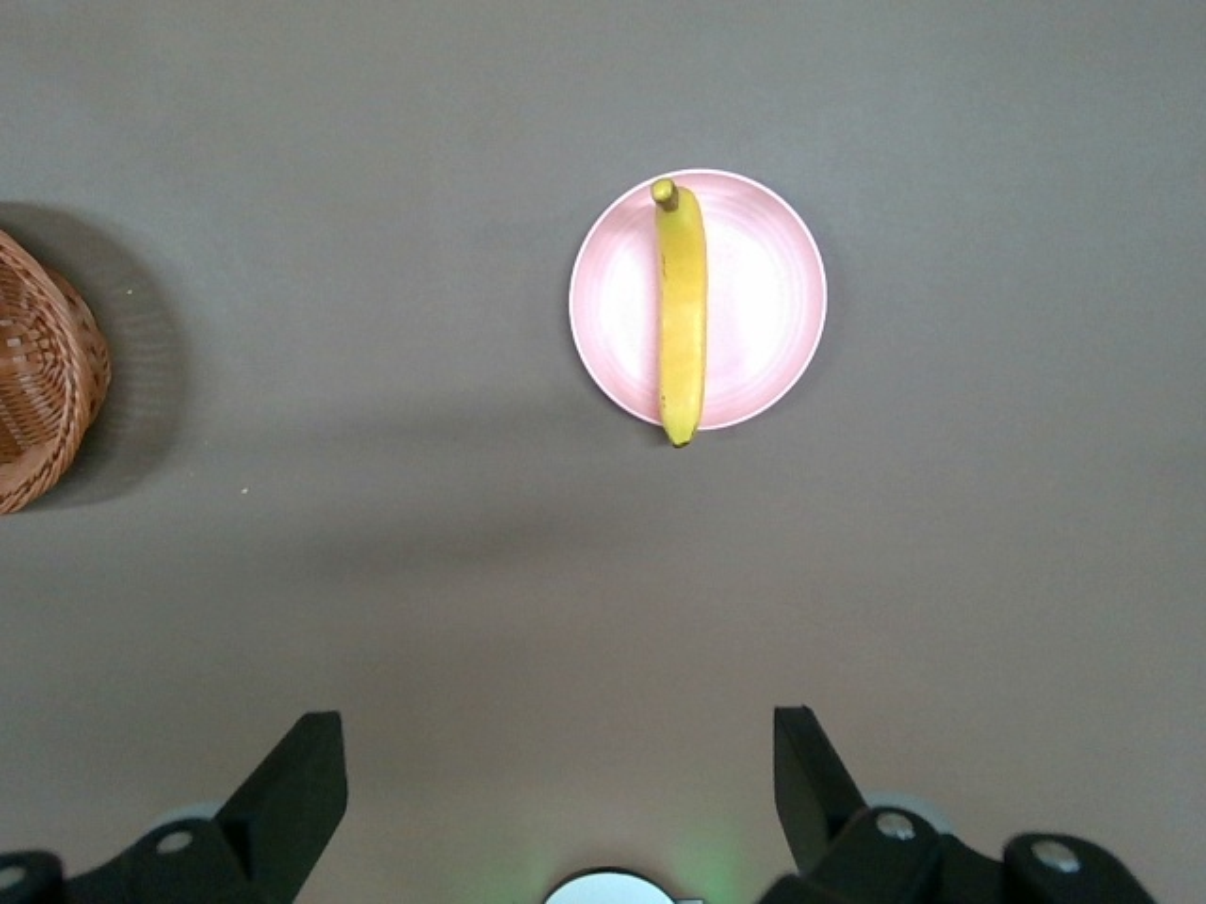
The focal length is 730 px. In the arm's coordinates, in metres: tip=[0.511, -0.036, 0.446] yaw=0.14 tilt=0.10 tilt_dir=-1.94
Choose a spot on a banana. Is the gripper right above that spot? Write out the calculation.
Banana: at (681, 221)
Going straight down, the gripper lands at: (616, 416)
Gap right in the picture ≈ 0.048 m
Gap up in the picture ≈ 0.145 m
Picture right, in the arm's axes = (cos(yaw), sin(yaw)) = (cos(0.14), sin(0.14)) = (0.990, 0.140)
Picture up, in the arm's axes = (-sin(yaw), cos(yaw)) = (-0.140, 0.990)
Move = gap right × picture right + gap up × picture up = 0.048 × (0.990, 0.140) + 0.145 × (-0.140, 0.990) = (0.027, 0.150) m
New position = tip + move = (0.511, -0.036) + (0.027, 0.150) = (0.538, 0.114) m
Length of the move = √(0.027² + 0.150²) = 0.152 m
Lined up (within 0.02 m)? 0.152 ≥ 0.02, so no
